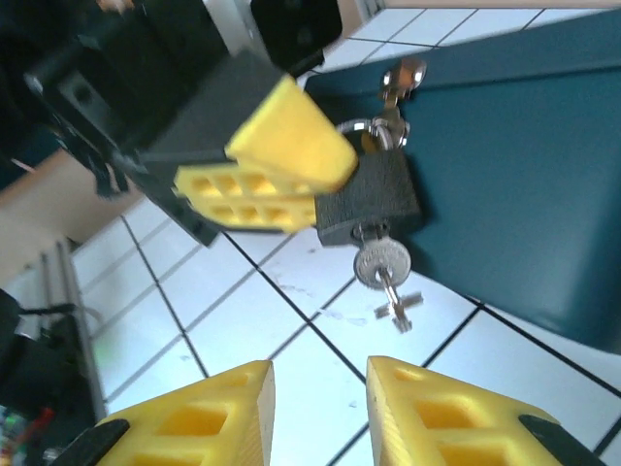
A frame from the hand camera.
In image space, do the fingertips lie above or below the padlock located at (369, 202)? Below.
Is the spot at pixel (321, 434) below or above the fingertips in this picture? Below.
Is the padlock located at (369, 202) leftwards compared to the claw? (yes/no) No.
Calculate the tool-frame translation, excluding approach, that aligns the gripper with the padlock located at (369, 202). Right: 0.6in / up: 1.2in.
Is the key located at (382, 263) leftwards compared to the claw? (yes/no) No.
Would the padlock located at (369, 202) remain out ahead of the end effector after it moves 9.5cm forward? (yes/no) No.
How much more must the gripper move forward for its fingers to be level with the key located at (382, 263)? 1.1in.
